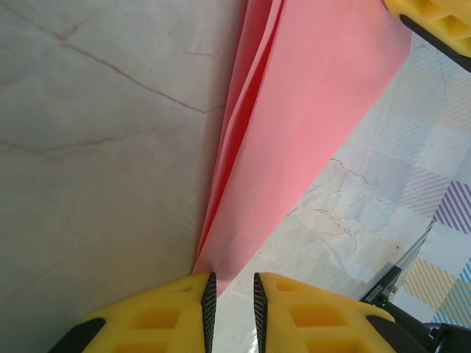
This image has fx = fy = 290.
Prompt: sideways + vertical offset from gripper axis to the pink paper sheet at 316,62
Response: Right 2.5 centimetres, then up 6.6 centimetres.

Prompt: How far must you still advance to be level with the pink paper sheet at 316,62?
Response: 2.5 centimetres.

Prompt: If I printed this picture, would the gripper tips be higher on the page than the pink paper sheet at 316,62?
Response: No.

